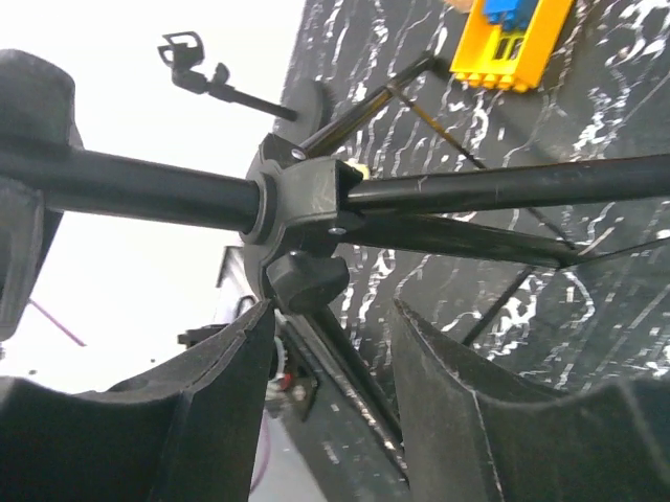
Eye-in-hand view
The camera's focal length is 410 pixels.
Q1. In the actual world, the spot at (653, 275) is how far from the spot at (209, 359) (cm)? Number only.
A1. 26.5

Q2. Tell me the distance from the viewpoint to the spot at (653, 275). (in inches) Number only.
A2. 9.5

